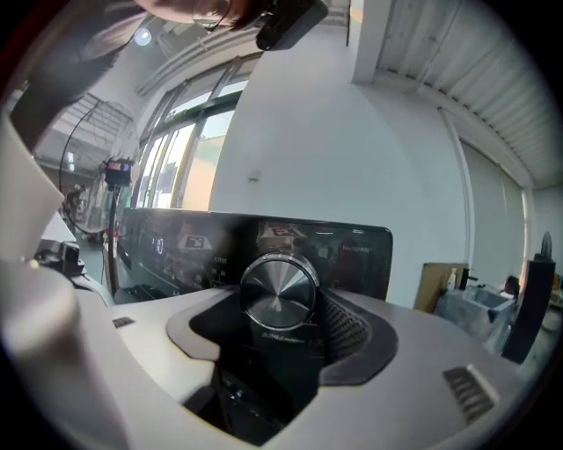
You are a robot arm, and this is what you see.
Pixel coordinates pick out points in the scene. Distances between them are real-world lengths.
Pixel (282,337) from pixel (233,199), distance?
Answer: 1017 millimeters
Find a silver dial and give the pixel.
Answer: (281,288)
